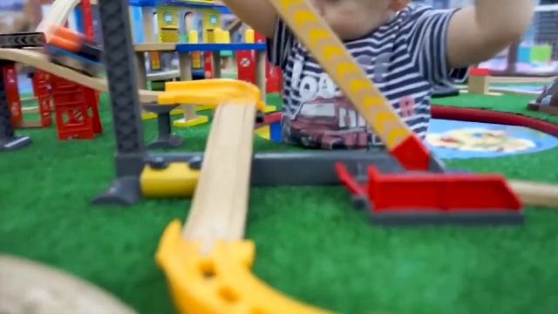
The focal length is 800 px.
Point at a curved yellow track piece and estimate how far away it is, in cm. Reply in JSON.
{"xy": [211, 92], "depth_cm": 77.1}
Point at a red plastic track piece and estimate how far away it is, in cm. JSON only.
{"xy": [439, 191], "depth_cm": 55.3}
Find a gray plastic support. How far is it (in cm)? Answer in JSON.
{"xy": [302, 165], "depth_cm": 64.1}
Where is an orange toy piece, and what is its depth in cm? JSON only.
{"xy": [64, 38], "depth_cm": 96.1}
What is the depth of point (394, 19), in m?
0.745
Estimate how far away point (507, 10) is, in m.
0.588
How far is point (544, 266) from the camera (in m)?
0.491
